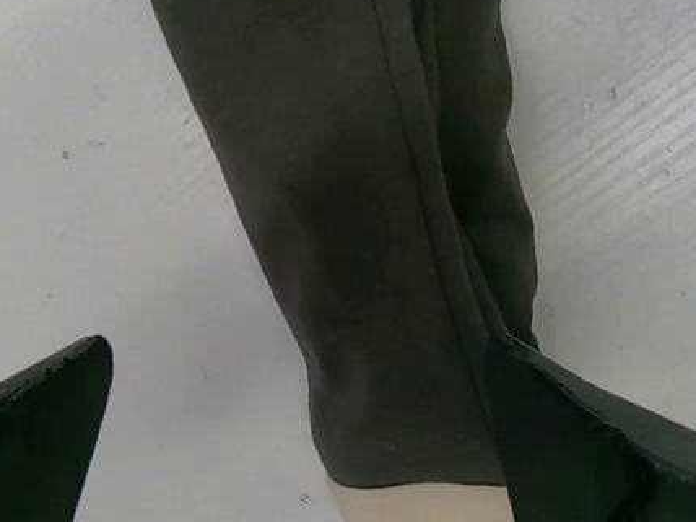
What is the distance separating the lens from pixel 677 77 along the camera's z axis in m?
0.174

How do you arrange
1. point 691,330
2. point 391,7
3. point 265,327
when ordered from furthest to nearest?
point 265,327, point 691,330, point 391,7

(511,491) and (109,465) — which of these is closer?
(511,491)

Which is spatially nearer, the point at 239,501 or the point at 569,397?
the point at 569,397

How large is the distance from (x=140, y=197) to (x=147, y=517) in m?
0.139

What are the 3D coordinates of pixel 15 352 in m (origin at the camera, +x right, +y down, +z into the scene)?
(-0.131, 0.036, 0.247)

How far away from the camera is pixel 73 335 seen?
239mm

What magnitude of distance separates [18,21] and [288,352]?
0.142m

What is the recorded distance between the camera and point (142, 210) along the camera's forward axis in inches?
8.50

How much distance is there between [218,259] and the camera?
0.217 meters

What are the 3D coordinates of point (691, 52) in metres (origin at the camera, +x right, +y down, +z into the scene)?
(0.094, -0.057, 0.171)

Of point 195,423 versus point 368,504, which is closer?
point 368,504

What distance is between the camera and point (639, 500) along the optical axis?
0.258 ft

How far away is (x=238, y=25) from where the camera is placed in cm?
15.8

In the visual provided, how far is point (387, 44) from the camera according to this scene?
15.5 centimetres

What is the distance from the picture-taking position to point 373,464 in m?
0.192

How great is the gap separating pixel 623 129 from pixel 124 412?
0.204 m

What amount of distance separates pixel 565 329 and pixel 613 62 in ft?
0.272

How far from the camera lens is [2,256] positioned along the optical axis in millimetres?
232

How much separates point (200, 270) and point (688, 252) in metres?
0.156

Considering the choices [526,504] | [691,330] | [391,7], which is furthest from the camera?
[691,330]

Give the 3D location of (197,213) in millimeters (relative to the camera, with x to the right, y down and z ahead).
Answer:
(-51, -16, 213)

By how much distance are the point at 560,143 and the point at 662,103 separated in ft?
0.096
